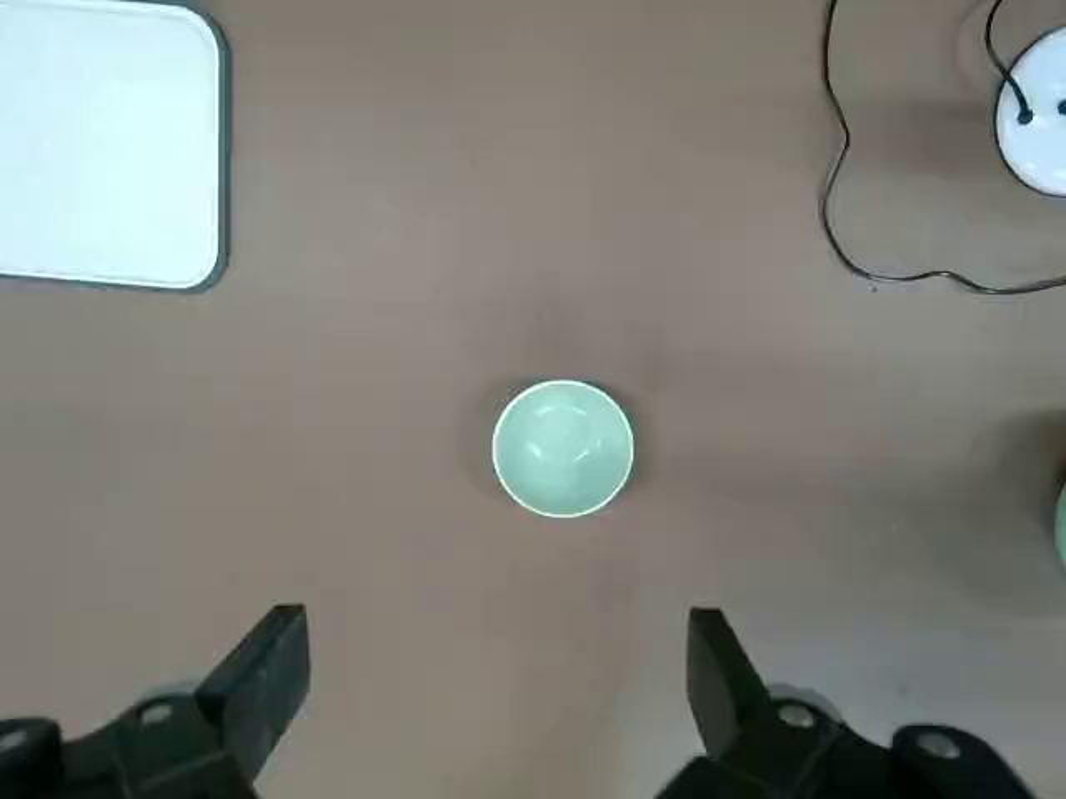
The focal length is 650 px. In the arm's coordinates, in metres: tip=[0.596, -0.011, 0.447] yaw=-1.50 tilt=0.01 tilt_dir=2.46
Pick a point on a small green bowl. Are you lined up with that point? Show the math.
Small green bowl: pixel (563, 436)
Where the gripper would land: (539, 399)
Offset right in the image ~ 0.023 m
Offset up in the image ~ -0.036 m
Image right, in the arm's axes = (cos(yaw), sin(yaw)) = (cos(-1.50), sin(-1.50)) = (0.071, -0.997)
Image up, in the arm's axes = (-sin(yaw), cos(yaw)) = (0.997, 0.071)
Move = offset right * image right + offset up * image up = 0.023 * (0.071, -0.997) + (-0.036) * (0.997, 0.071) = (-0.034, -0.025) m
Goal = tip + move = (0.596, -0.011) + (-0.034, -0.025) = (0.562, -0.036) m
Length of the move = sqrt((-0.034)**2 + (-0.025)**2) = 0.042 m
Lined up (within 0.02 m)? 0.042 >= 0.02, so no
